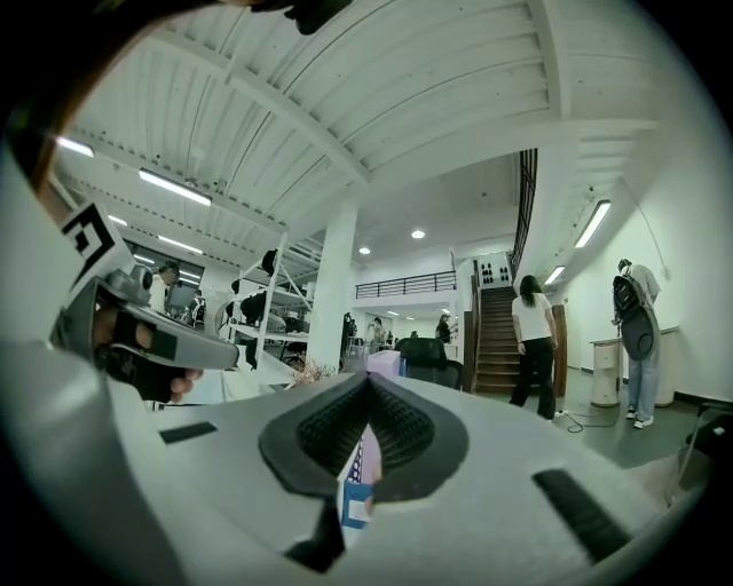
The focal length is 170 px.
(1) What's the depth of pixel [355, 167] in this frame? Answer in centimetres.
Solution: Close to 158.5 centimetres.
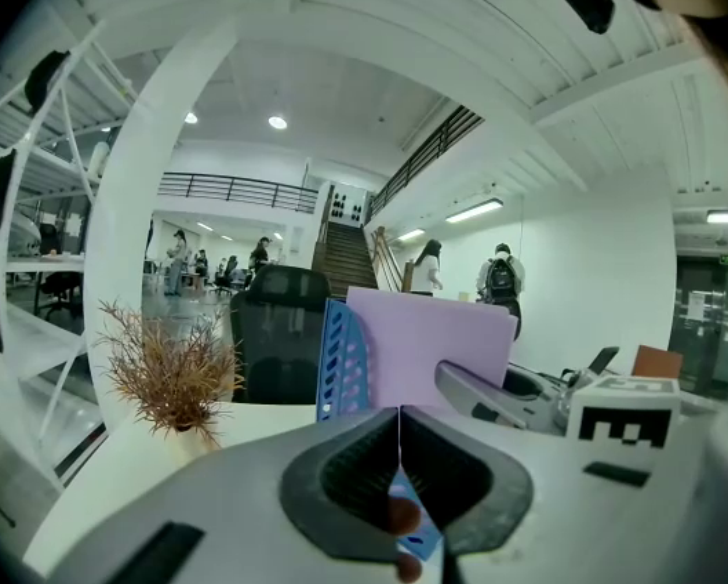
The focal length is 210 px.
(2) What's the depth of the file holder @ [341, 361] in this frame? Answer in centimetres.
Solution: Close to 28.8 centimetres.
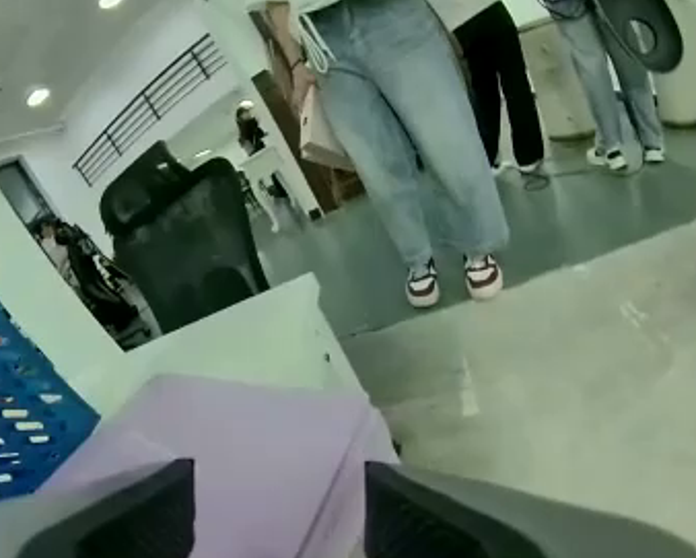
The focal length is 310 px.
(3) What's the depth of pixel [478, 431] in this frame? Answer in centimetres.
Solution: Close to 66.0 centimetres.
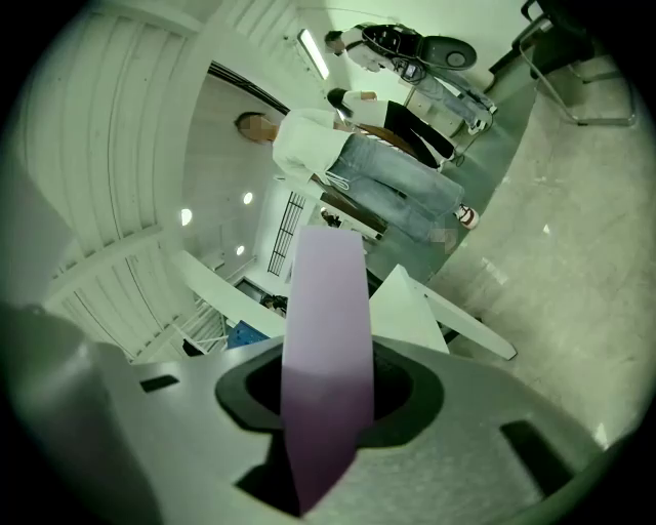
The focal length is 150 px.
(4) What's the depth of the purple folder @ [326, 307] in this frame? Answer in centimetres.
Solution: Close to 8.3 centimetres.
